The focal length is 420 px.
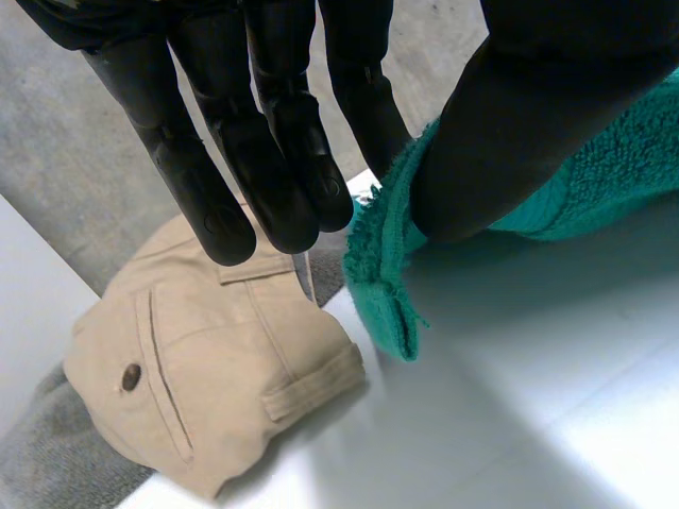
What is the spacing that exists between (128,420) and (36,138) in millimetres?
502

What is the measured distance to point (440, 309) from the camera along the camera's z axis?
0.254 metres

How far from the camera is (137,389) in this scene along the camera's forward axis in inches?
9.33

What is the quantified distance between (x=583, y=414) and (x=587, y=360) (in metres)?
0.027

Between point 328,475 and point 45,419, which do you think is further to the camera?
point 45,419

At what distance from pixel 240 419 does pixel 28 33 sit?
593 millimetres

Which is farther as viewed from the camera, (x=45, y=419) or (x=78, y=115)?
(x=78, y=115)

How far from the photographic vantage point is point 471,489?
15.7 cm

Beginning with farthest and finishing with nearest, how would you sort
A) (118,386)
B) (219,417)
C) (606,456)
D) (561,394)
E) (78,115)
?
1. (78,115)
2. (118,386)
3. (219,417)
4. (561,394)
5. (606,456)

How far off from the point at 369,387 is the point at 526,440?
0.088 metres

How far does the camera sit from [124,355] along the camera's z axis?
255mm

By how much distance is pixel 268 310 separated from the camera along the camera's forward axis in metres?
0.267

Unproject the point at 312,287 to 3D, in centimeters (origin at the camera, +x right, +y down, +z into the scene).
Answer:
(-2.1, 2.6, 33.3)

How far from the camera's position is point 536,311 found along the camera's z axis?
0.699 ft

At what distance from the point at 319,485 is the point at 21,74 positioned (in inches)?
24.72

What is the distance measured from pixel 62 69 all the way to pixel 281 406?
574 millimetres

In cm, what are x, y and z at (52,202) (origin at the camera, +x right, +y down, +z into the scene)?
(-40.6, -7.4, 58.8)

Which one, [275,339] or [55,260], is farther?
[55,260]

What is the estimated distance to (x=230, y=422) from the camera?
0.672ft

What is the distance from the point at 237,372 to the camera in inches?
8.56

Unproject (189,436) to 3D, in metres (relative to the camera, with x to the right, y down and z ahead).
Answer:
(-0.076, 0.093, 0.211)

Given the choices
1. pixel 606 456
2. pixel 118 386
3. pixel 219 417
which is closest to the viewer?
pixel 606 456

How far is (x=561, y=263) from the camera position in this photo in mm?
232
